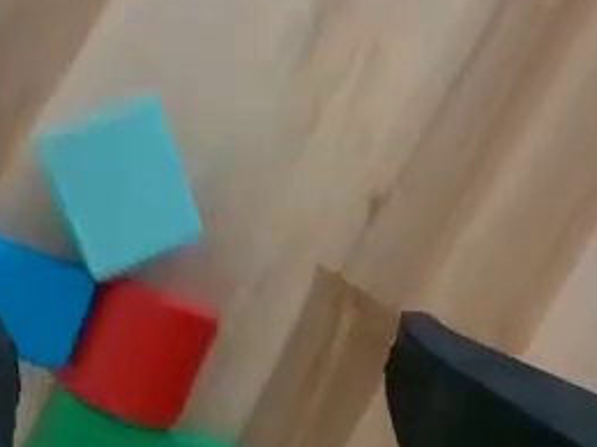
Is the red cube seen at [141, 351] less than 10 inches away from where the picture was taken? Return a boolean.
True
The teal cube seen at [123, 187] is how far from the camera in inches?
Around 6.6 inches.
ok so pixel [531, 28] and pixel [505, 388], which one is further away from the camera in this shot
Pixel [531, 28].
